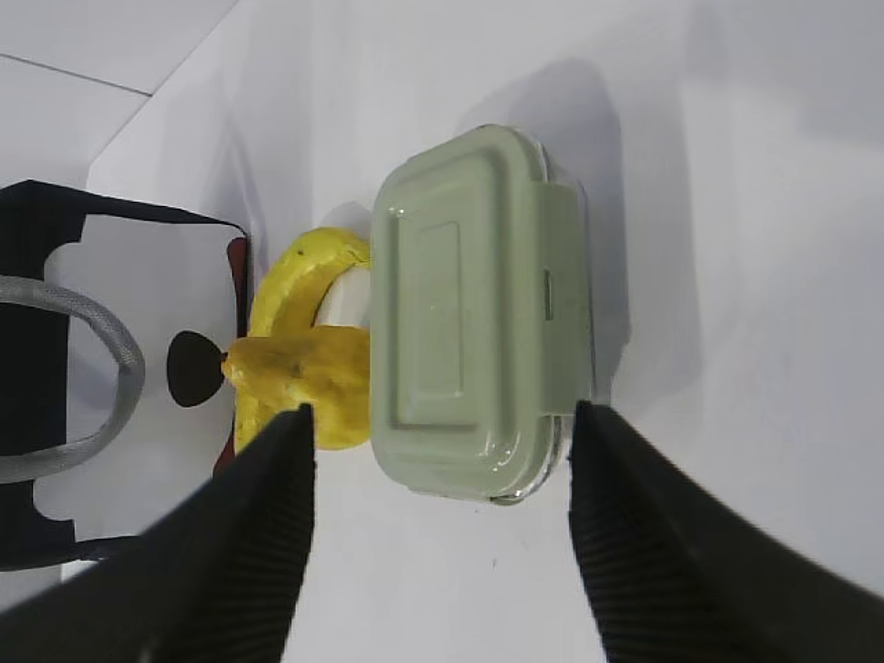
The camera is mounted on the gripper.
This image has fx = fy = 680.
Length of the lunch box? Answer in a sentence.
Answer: The object referred to as the lunch box is roughly 14.0 centimetres long.
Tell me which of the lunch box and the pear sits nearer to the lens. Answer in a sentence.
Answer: Between the pear and the lunch box, the nearer to the camera turns out to be the lunch box.
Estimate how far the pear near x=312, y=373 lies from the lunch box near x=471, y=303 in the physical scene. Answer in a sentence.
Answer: A string stretched from the lunch box to the pear would measure 12.1 centimetres.
